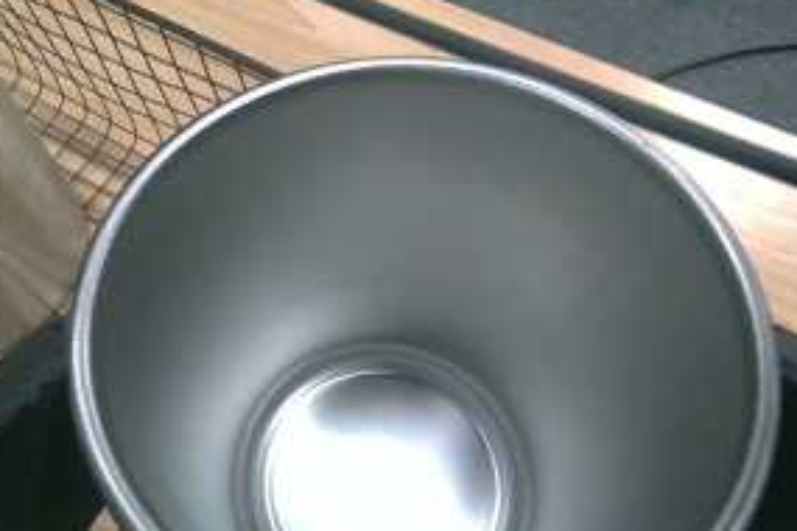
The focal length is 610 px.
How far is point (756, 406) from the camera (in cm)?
6.9
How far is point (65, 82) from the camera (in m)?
0.263
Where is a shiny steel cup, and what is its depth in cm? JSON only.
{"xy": [420, 347], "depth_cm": 12.2}
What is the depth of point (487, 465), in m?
0.117
